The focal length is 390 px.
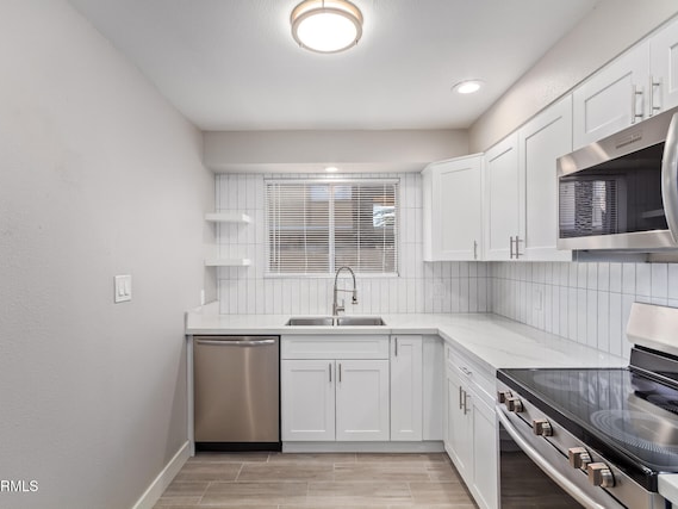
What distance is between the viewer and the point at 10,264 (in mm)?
1211

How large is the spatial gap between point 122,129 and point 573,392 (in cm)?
226

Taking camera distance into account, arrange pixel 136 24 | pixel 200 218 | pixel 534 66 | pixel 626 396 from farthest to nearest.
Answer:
pixel 200 218, pixel 534 66, pixel 136 24, pixel 626 396

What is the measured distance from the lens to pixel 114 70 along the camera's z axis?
1838mm

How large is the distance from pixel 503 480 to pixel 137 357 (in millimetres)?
1832

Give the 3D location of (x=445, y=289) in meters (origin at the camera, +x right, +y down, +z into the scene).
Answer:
(0.93, 0.30, 3.41)

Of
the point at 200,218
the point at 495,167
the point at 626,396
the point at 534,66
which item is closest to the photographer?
the point at 626,396

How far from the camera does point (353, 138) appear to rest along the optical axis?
10.1 feet

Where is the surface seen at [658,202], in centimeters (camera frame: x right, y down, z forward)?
(91, -15, 111)

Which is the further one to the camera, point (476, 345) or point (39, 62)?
point (476, 345)

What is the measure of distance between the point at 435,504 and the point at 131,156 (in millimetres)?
2503

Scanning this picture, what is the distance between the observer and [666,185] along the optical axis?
3.31 feet

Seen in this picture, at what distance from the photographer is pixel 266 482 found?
94.9 inches

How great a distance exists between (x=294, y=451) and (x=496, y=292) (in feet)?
6.63

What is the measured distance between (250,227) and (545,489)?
280cm

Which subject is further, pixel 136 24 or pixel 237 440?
pixel 237 440

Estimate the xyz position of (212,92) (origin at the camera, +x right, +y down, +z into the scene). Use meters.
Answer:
(-0.77, -0.99, 2.35)

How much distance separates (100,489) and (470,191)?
272 centimetres

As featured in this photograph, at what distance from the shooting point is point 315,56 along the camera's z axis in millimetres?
1944

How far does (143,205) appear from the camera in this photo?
2.10 m

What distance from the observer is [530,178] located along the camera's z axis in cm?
203

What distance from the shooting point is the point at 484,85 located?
91.1 inches

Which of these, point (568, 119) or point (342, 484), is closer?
point (568, 119)
